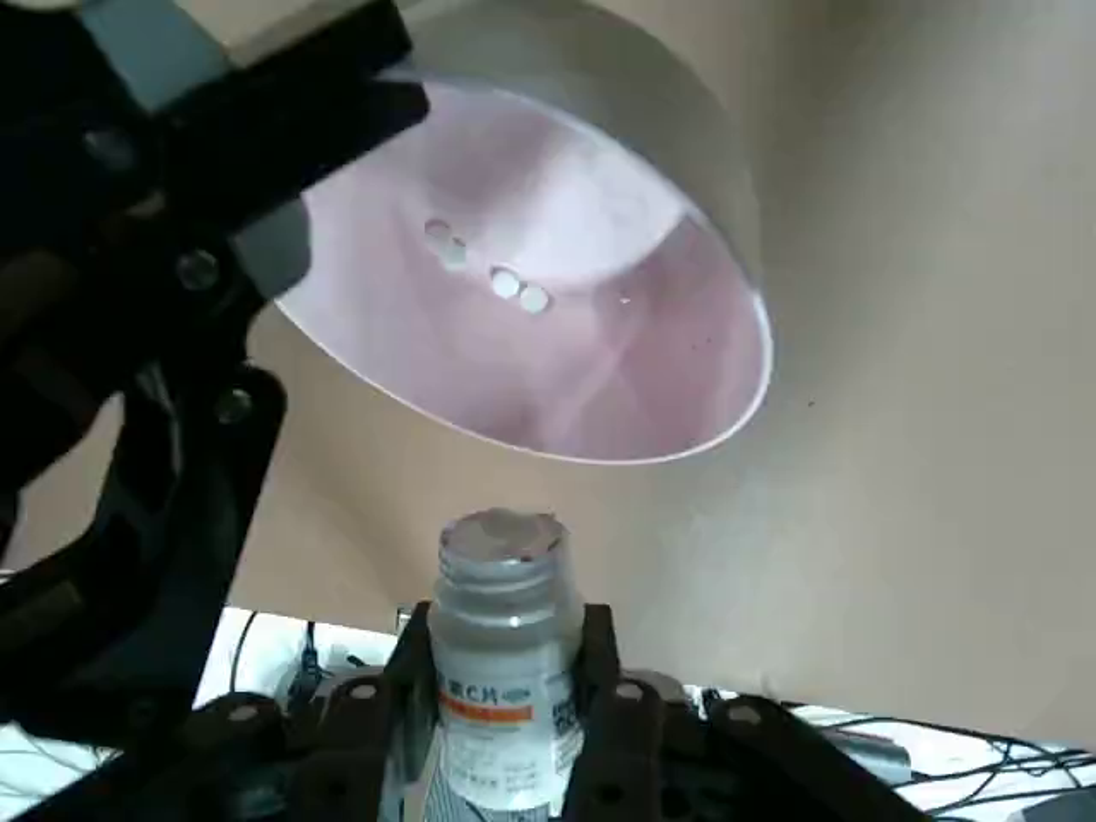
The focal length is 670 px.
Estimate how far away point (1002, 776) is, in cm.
63.0
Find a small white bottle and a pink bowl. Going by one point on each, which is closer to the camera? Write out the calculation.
Small white bottle: pixel (507, 607), depth ≈ 11.9 cm
Pink bowl: pixel (644, 360), depth ≈ 17.8 cm
Depths: 11.9 < 17.8
Closer: small white bottle
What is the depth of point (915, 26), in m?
0.327
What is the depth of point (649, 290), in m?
0.177
